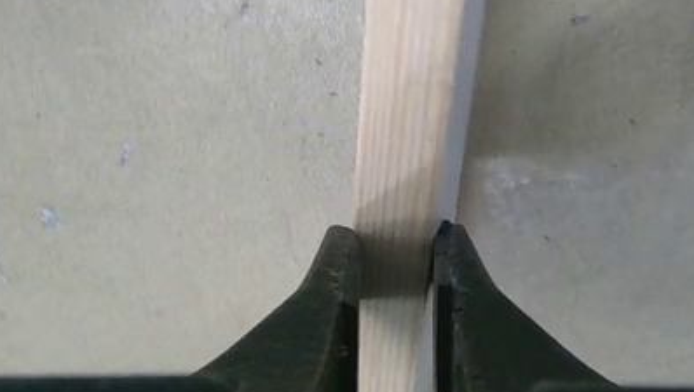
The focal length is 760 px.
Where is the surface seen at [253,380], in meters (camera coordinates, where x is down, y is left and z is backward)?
(0.018, 0.009, -0.077)

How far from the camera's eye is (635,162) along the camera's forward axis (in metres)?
0.154

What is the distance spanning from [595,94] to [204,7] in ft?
0.285

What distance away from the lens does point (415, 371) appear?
0.152 metres

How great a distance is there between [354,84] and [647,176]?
0.066 metres

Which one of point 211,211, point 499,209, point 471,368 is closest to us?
point 471,368

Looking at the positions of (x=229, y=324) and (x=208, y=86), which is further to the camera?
(x=229, y=324)

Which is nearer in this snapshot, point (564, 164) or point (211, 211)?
point (564, 164)

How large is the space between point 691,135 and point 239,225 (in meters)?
0.110

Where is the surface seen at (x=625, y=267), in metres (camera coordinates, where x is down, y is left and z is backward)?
(0.016, -0.062, -0.166)

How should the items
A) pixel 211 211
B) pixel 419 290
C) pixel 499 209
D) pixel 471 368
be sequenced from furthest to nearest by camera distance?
pixel 211 211 > pixel 499 209 > pixel 419 290 > pixel 471 368

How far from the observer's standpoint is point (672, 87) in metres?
0.144

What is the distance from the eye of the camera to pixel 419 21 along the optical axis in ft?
0.431

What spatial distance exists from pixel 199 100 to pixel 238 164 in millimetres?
18

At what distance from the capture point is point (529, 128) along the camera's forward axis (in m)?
0.158

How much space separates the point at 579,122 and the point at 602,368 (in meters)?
0.065

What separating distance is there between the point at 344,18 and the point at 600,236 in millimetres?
74

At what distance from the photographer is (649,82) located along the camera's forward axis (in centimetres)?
14.5

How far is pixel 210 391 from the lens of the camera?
1.42 inches

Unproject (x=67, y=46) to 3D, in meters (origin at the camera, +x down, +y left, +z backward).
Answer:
(-0.036, 0.067, -0.187)

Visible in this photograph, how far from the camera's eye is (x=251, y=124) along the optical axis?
0.592 ft

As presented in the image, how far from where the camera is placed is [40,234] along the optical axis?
8.73 inches
